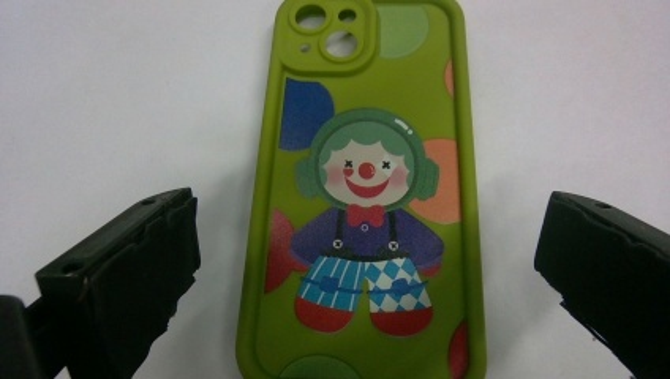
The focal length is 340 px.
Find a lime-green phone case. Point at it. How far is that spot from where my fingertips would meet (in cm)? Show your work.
Where the fingertips would meet: pixel (364, 212), depth ≈ 11.4 cm
Lime-green phone case: pixel (361, 310), depth ≈ 10.6 cm
Forward = object depth - fingertip depth = 10.6 - 11.4 = -0.8 cm
Right of the fingertips ≈ -0.2 cm
Down from the fingertips ≈ 3.0 cm
Straight-line distance = √(forward² + right² + down²) = √((-0.8)² + (-0.2)² + 3.0²) = 3.1 cm
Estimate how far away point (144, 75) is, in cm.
14.8
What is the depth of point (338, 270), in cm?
11.0
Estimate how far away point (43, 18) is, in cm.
16.0
